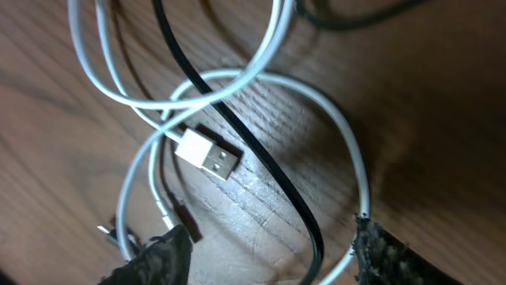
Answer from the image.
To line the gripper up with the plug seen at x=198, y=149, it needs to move 2.9 centimeters left.
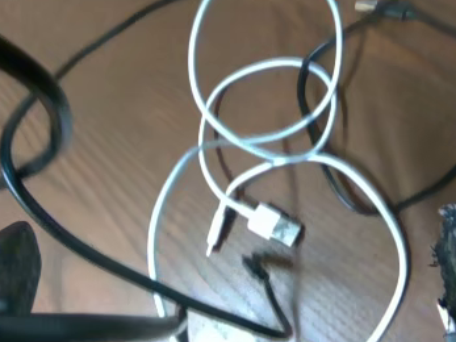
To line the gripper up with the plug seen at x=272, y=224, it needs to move 2.5 centimeters right.
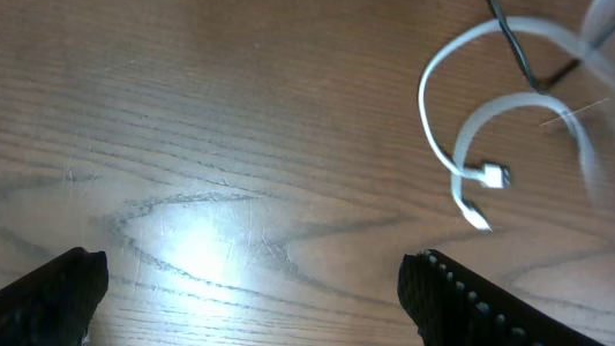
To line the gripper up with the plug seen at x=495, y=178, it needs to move 17.7 centimeters right.
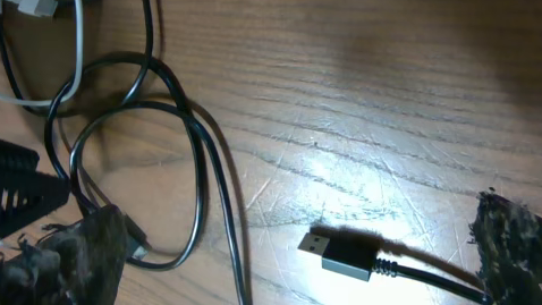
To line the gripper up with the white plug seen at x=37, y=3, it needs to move 15.1 centimeters left.
